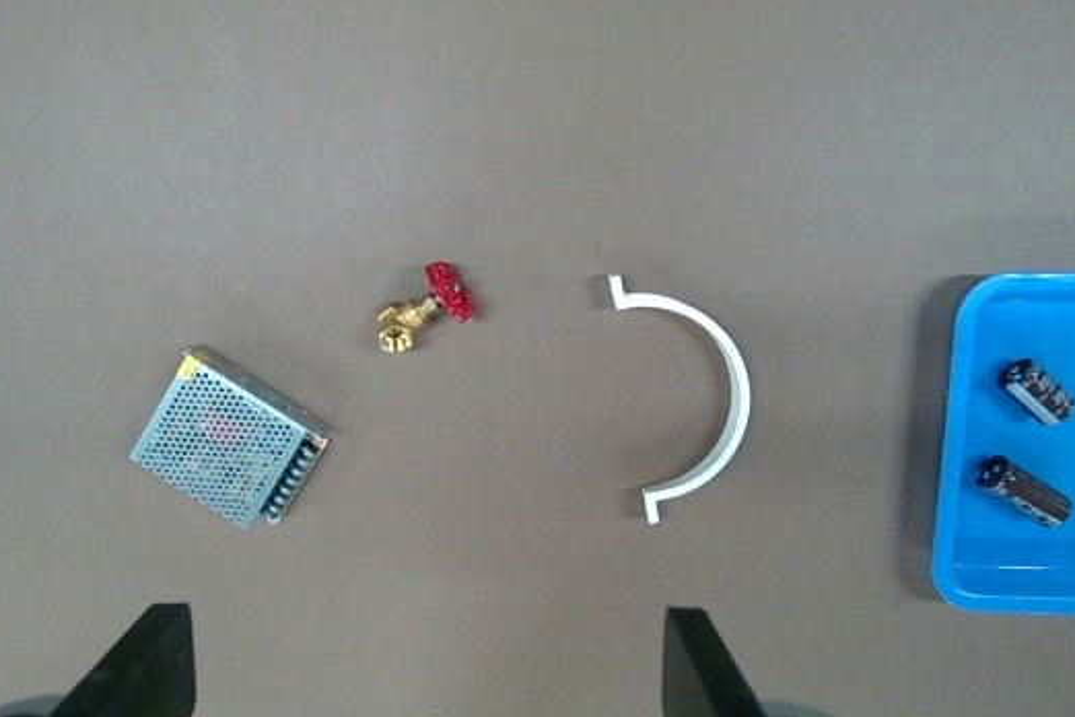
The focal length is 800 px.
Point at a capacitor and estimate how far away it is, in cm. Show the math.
Pixel: (1038, 390)
Opposite edges: (1009, 365), (1063, 419)
Apparent size = √((1063 − 1009)² + (419 − 365)²) = 76 px
Actual size ≈ 5.5 cm
Depth = focal length × actual size / apparent size = 800 × 5.5 / 76 = 57.9 cm
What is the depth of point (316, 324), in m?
0.64
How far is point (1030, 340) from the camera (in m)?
0.61
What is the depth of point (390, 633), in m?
0.68
